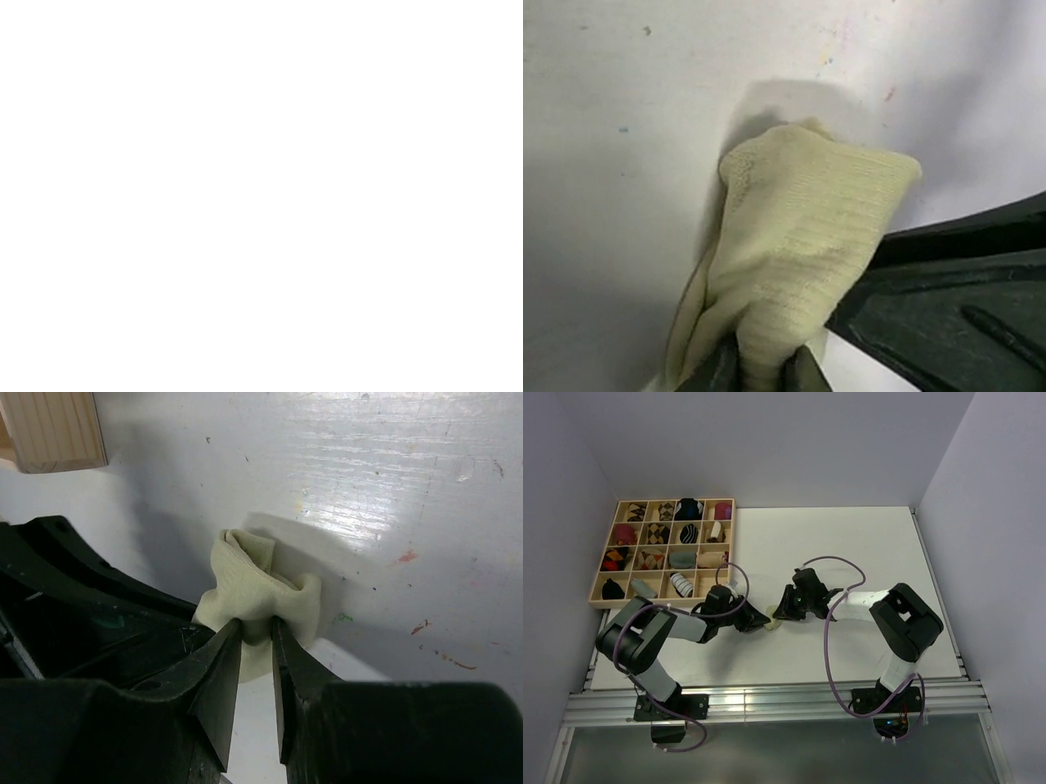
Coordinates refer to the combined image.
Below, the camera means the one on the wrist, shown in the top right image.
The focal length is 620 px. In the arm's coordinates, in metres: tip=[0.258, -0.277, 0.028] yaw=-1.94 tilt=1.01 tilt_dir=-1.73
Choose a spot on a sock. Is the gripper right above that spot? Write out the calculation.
Sock: pixel (801, 238)
Where the gripper would land: (701, 323)
Error right in the picture ~ 0.013 m
Error up in the picture ~ 0.028 m
Picture right, in the arm's axes = (cos(yaw), sin(yaw)) = (cos(-1.94), sin(-1.94)) = (-0.361, -0.933)
Picture up, in the arm's axes = (-sin(yaw), cos(yaw)) = (0.933, -0.361)
Move = error right * picture right + error up * picture up = 0.013 * (-0.361, -0.933) + 0.028 * (0.933, -0.361) = (0.021, -0.022) m
Goal = tip + move = (0.258, -0.277) + (0.021, -0.022) = (0.279, -0.299) m
Length of the move = sqrt(0.021**2 + (-0.022)**2) = 0.030 m
Lined up (within 0.02 m)? 0.030 >= 0.02, so no
